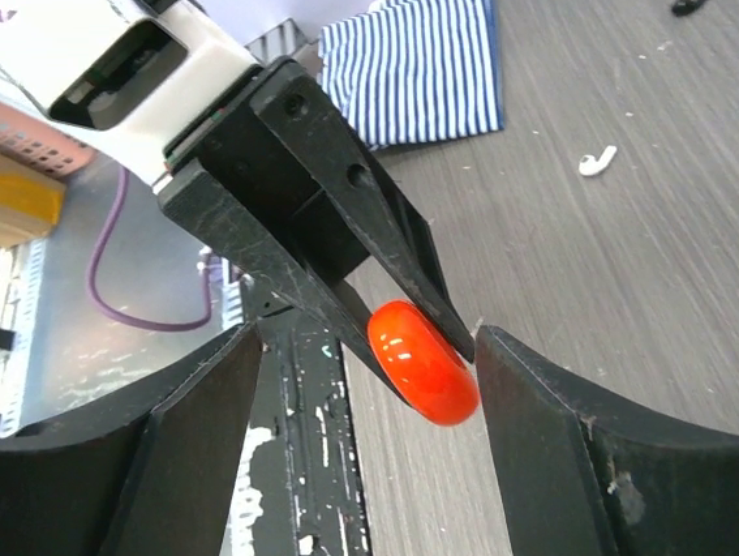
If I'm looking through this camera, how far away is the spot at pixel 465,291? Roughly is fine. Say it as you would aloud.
Forty-two centimetres
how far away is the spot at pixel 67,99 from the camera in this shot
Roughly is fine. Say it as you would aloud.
Sixteen centimetres
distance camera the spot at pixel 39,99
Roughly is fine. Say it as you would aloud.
Fifteen centimetres
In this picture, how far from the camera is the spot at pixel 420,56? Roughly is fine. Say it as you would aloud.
Fifty centimetres
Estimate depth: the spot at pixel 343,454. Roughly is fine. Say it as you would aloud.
Forty-two centimetres
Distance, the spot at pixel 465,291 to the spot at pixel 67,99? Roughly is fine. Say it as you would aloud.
Thirty-two centimetres
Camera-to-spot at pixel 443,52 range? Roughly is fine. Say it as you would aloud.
Forty-nine centimetres
